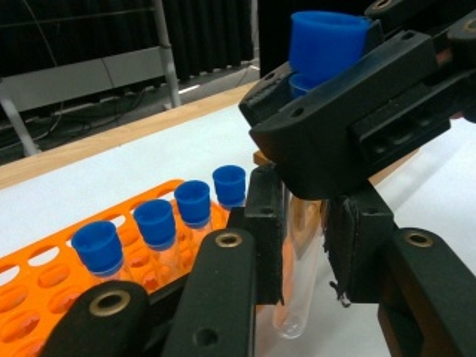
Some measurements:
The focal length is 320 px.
Prompt: 3 centimetres wide hole, the blue cap at (194, 189) pass or not
(Y/N)
Response: Y

